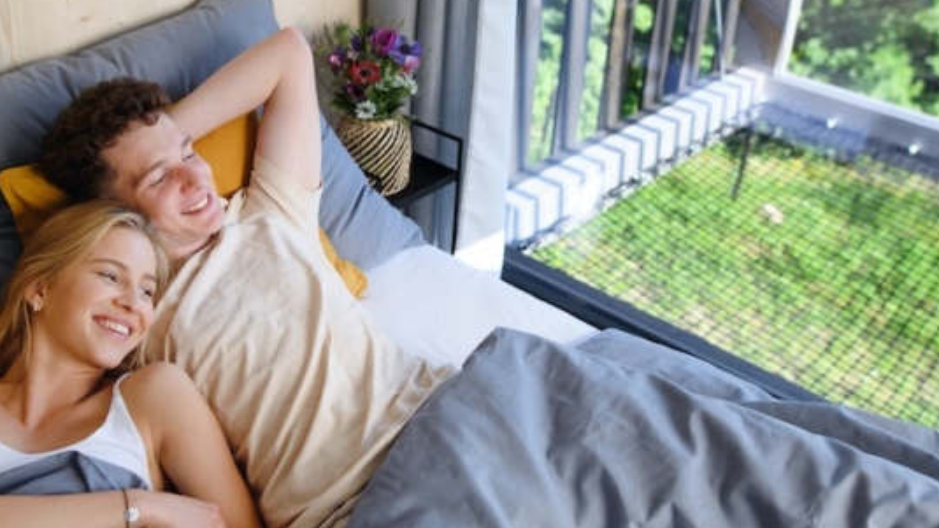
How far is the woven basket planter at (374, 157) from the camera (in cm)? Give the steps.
Edge pixels: (385, 118), (385, 197)
Actual size: about 16.7 cm
Apparent size = 197 - 118 = 79 px
Focal length: about 980 px
Distance = focal length * actual size / apparent size = 980 * 16.7 / 79 = 207.2 cm
